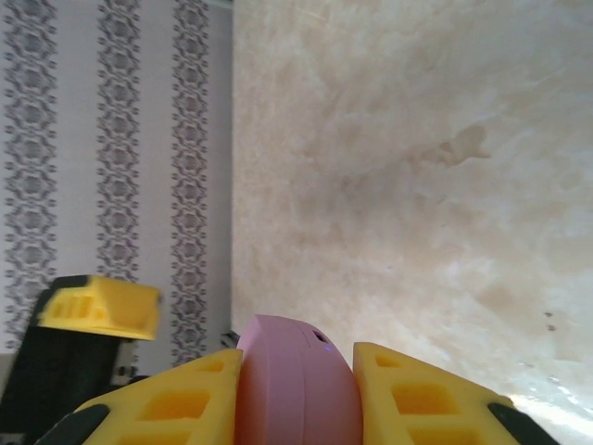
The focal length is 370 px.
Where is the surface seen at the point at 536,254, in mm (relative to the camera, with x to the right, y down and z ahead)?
(154, 18, 232)

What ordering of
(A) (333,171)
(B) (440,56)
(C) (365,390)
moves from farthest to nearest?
(A) (333,171) → (B) (440,56) → (C) (365,390)

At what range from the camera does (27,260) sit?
24.16 inches

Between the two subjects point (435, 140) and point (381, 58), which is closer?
point (435, 140)

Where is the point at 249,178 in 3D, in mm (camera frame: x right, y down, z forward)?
(-83, -85, 645)

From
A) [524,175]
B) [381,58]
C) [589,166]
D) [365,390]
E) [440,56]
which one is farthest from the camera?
[381,58]

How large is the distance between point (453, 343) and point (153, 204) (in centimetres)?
60.5

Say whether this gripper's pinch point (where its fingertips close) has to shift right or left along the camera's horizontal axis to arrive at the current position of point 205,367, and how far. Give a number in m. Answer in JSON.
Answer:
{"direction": "left", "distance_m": 0.020}

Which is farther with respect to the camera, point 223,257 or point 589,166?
point 223,257

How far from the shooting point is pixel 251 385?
83 mm

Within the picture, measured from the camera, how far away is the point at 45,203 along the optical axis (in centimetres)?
62.6

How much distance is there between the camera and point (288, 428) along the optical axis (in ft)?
0.24

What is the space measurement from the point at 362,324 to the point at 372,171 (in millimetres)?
159

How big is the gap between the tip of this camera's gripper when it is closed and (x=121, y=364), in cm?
16.3

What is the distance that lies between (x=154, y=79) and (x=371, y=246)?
581 mm

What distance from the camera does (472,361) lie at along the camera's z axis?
271 millimetres

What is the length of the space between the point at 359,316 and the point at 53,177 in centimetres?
57.8

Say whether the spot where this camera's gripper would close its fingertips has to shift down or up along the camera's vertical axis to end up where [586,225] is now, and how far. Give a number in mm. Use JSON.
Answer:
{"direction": "up", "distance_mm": 36}

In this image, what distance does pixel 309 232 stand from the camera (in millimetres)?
470

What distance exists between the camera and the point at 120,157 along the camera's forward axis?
68.4 centimetres

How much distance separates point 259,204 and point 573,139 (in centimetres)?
45.5

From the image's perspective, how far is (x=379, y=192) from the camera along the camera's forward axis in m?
0.36

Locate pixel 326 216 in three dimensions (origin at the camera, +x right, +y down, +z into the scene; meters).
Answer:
(0.036, -0.012, 0.439)

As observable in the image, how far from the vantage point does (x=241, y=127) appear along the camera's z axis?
680mm

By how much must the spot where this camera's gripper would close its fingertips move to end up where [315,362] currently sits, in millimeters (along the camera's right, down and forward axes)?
(4, -4, -9)

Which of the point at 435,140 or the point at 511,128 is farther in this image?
the point at 435,140

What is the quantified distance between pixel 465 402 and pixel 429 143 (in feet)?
0.90
